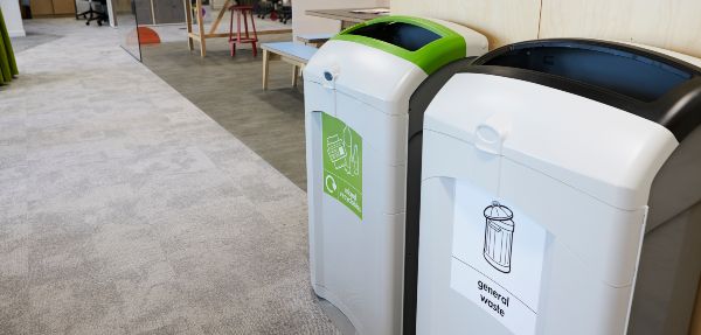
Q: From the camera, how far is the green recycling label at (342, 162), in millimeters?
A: It's about 2406mm away.
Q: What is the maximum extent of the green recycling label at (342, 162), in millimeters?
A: My estimate is 299mm.
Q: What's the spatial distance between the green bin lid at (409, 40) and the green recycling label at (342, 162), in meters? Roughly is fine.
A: Close to 0.43m.
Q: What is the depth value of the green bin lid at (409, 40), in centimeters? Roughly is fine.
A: 249cm.
